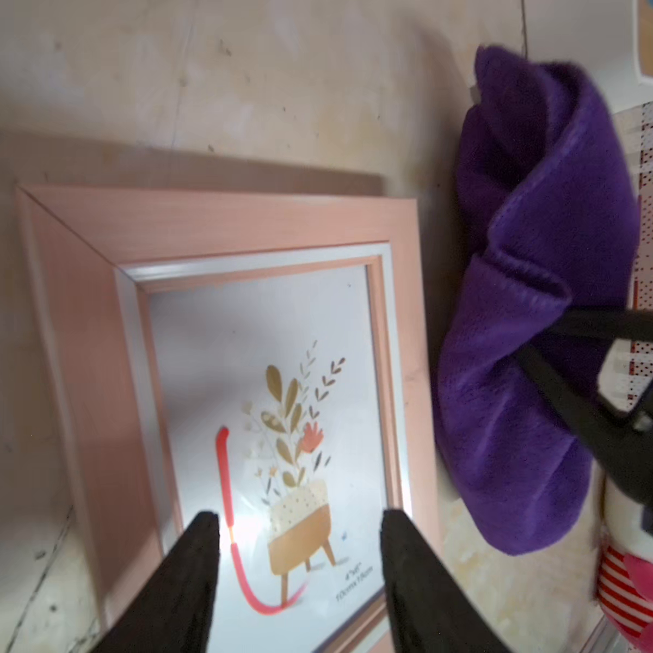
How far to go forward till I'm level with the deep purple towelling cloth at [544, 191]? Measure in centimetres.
Approx. 8.6 cm.

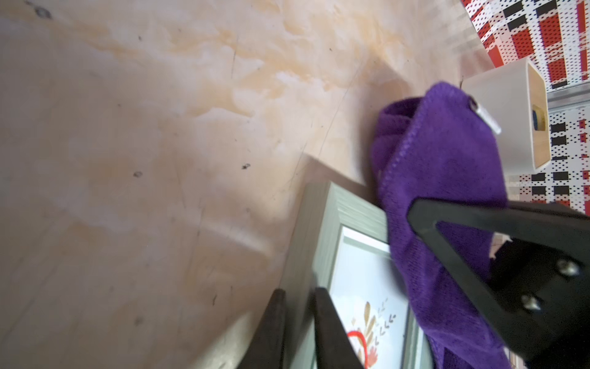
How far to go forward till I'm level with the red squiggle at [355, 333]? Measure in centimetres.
Approx. 1.1 cm.

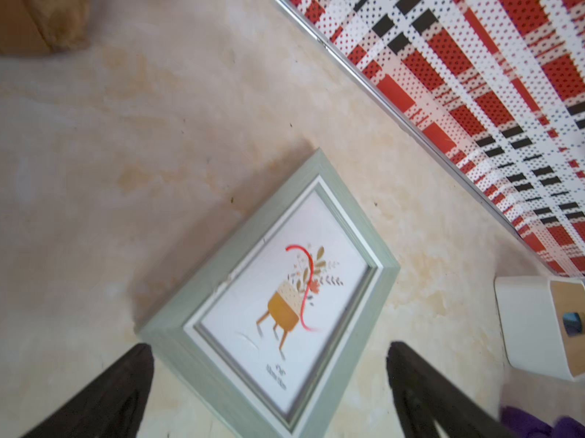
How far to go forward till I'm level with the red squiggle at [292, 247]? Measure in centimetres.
Approx. 11.6 cm.

